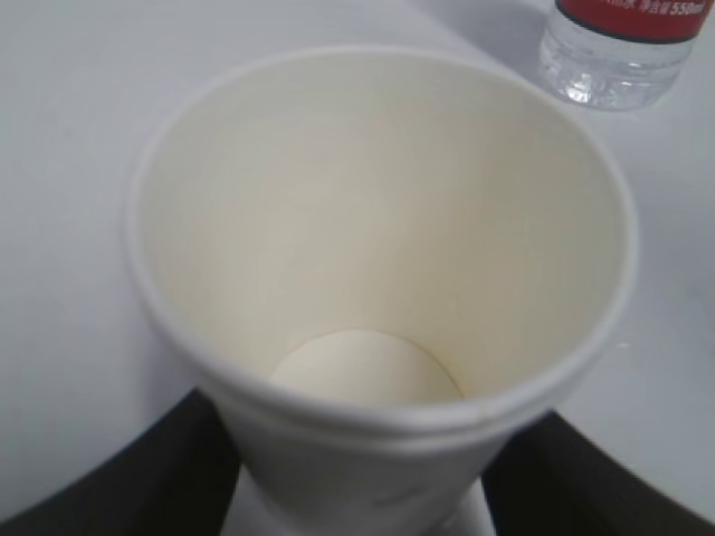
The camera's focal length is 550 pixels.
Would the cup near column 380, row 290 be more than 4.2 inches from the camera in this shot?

yes

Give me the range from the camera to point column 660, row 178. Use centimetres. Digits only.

21.6

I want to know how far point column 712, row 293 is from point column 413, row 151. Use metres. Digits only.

0.126

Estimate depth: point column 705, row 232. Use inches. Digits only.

7.7

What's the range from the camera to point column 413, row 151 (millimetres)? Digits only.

108

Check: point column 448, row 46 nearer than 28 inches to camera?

yes

